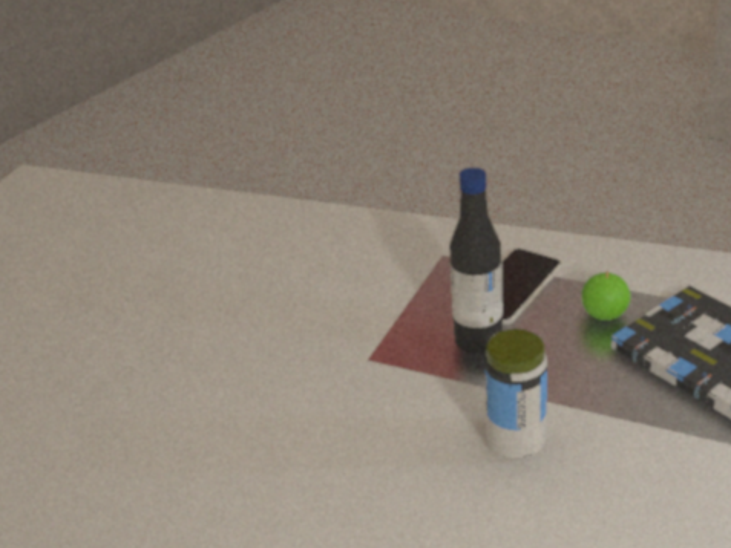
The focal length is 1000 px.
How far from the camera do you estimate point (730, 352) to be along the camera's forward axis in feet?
3.681

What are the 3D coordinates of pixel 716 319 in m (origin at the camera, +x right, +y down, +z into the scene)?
(0.425, 0.055, 1.175)

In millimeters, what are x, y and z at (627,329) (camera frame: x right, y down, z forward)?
(315, 67, 1175)

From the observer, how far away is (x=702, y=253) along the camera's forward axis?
1323mm

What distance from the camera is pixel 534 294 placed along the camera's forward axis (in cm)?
127.0

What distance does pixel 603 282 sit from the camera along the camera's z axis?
1.197 meters

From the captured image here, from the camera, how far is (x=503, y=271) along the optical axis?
4.320 ft

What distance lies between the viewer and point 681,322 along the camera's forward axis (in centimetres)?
117.7

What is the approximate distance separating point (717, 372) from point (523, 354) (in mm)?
271

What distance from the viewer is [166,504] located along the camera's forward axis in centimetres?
104.7

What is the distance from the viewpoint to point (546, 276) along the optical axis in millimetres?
1299

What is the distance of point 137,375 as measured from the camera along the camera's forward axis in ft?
4.019

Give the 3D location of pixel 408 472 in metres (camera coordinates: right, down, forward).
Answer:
(0.045, 0.209, 1.047)

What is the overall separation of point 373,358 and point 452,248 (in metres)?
0.176

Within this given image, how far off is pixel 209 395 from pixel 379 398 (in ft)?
0.657
